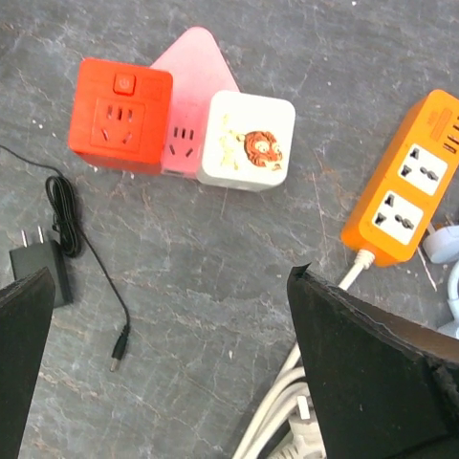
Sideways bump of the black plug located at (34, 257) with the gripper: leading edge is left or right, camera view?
left
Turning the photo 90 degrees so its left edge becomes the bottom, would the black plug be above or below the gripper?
below
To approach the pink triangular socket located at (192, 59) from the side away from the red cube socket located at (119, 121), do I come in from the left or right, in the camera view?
right
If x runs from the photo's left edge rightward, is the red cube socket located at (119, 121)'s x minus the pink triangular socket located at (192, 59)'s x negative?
yes
